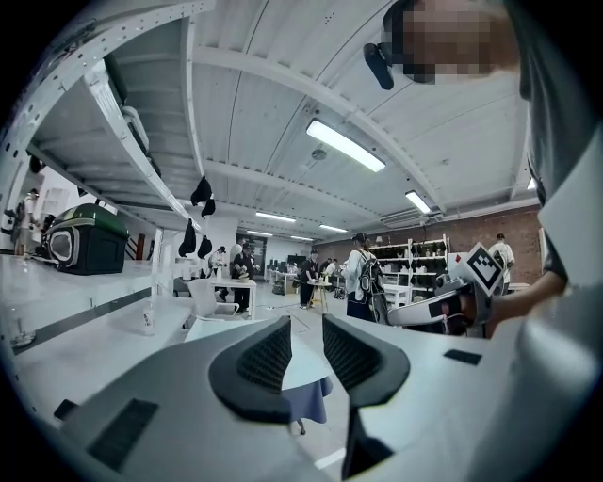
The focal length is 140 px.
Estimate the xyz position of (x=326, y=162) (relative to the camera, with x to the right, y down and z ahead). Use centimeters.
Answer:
(39.7, -145.1, 228.2)

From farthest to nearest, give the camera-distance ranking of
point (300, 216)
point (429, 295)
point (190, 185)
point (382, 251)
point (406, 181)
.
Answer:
1. point (300, 216)
2. point (382, 251)
3. point (429, 295)
4. point (406, 181)
5. point (190, 185)

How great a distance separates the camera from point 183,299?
1.319 meters

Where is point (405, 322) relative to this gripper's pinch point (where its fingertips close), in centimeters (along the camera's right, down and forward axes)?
(12.6, 5.0, 4.0)

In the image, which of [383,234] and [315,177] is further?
[383,234]

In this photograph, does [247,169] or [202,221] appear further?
[202,221]

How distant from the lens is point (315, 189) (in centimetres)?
321.6

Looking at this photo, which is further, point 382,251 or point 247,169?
point 382,251

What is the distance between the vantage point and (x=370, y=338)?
55 mm

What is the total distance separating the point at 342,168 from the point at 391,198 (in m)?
1.692

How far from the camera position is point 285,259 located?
5374mm

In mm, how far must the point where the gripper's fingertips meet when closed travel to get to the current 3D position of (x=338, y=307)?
4207

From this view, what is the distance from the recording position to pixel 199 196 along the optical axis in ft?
3.320

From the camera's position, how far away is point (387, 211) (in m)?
3.954

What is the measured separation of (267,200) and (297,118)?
2.706m

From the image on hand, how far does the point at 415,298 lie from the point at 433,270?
2.941 ft

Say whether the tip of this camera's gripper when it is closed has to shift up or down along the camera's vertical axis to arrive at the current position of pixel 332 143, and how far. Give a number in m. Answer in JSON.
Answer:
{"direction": "up", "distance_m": 1.242}

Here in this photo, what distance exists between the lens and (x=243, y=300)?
2.794 m

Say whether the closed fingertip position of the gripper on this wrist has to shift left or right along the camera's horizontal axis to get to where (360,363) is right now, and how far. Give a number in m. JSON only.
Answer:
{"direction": "right", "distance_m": 0.019}

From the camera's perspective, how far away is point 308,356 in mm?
636

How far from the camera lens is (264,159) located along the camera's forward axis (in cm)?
229.4

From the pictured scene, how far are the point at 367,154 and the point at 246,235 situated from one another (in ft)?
15.024

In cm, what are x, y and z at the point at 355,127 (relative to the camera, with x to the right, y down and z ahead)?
(67.0, -151.9, 147.1)

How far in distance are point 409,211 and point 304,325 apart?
4.041 metres

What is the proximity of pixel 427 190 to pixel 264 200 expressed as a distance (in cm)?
402.9

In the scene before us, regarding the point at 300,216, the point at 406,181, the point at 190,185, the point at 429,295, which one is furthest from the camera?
the point at 300,216

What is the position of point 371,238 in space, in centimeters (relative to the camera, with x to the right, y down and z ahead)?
(248.7, -21.0, 491.7)
